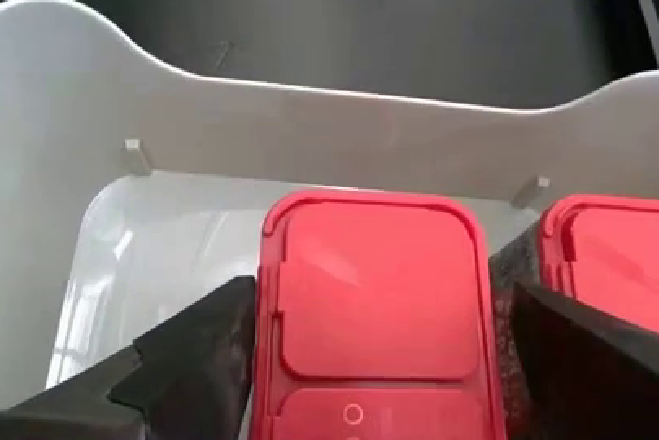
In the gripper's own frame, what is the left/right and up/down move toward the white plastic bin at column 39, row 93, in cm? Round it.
9 cm left, 4 cm up
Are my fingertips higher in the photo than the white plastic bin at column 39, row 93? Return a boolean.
false
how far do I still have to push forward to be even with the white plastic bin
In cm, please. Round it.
4 cm
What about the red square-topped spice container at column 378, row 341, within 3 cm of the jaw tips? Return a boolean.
true
